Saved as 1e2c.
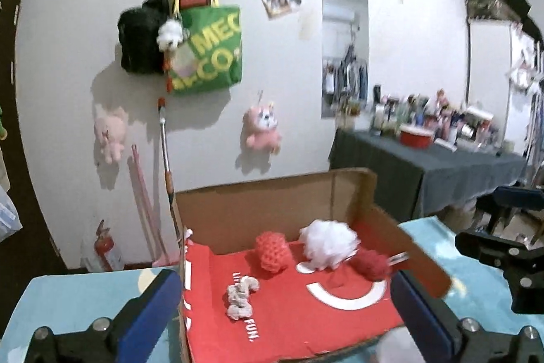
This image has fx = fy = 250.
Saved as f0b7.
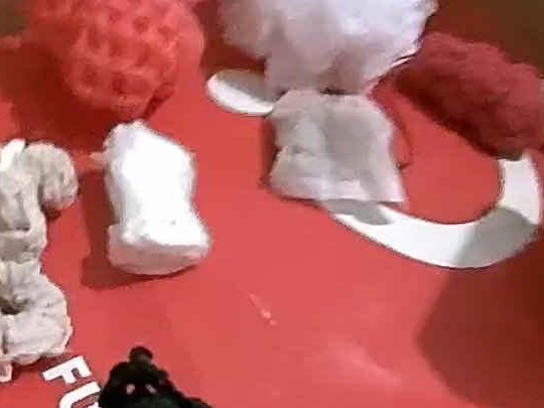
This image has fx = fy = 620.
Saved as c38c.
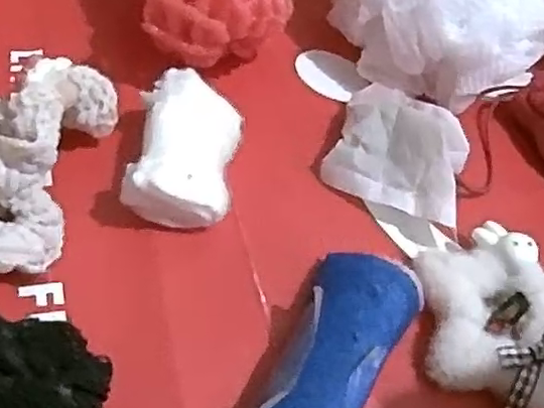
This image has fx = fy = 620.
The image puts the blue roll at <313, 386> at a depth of 14.5 cm.
